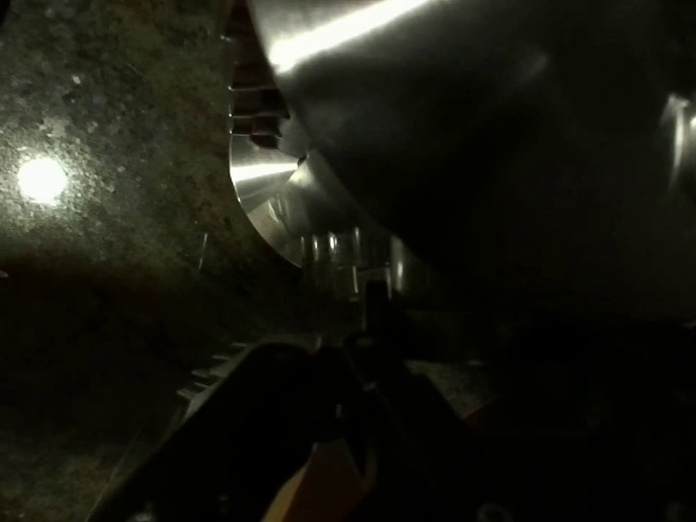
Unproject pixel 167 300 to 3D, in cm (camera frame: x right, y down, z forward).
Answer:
(-14.4, 3.2, 42.9)

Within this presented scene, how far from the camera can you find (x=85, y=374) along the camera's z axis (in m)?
0.423

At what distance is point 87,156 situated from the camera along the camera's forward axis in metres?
0.413

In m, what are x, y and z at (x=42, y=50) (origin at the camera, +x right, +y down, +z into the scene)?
(-0.228, -0.157, 0.404)

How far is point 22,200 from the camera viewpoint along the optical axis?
1.339ft

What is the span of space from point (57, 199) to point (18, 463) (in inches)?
8.21

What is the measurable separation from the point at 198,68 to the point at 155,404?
270mm

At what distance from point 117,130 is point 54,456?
0.260 meters

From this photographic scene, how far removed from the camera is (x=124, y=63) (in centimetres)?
41.3

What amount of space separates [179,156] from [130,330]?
0.144 metres

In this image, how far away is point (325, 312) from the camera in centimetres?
44.7

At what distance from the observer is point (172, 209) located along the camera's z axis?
1.394 ft

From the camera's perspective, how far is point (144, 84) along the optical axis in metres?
0.416

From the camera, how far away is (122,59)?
412 mm

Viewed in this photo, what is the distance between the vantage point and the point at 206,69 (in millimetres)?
422

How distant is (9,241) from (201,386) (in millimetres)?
182

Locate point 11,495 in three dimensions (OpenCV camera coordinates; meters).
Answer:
(-0.262, 0.183, 0.421)

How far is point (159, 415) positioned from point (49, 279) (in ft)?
0.447
